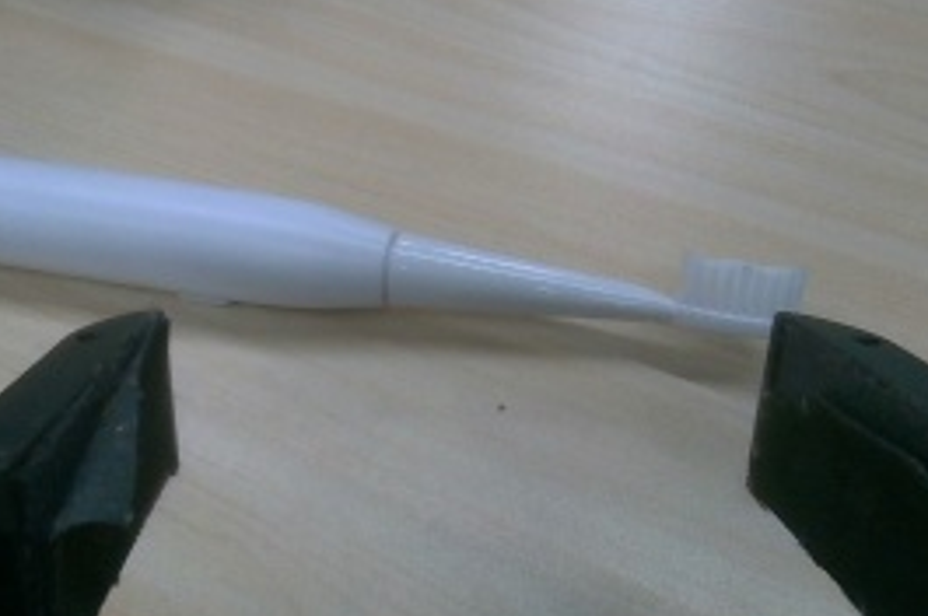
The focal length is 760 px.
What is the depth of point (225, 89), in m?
0.219
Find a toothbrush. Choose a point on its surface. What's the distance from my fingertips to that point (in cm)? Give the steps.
Where the fingertips would meet: at (451, 341), depth ≈ 11.2 cm
Toothbrush: at (176, 229), depth ≈ 16.6 cm
Forward = object depth - fingertip depth = 16.6 - 11.2 = 5.4 cm
Right of the fingertips ≈ -5.5 cm
Down from the fingertips ≈ -2.1 cm
Straight-line distance = sqrt(forward^2 + right^2 + down^2) = sqrt(5.4^2 + (-5.5)^2 + (-2.1)^2) = 8.0 cm
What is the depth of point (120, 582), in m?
0.141
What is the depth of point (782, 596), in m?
0.134
